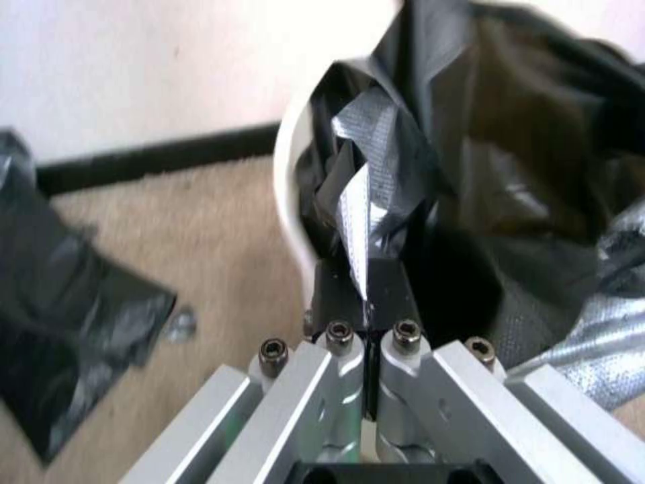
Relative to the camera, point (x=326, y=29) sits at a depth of 517 millimeters.
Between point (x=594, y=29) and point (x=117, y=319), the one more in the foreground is point (x=117, y=319).
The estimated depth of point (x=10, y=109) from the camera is 486 millimeters.
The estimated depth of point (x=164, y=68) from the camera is 499 millimeters.
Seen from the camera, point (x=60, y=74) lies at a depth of 471 millimeters.
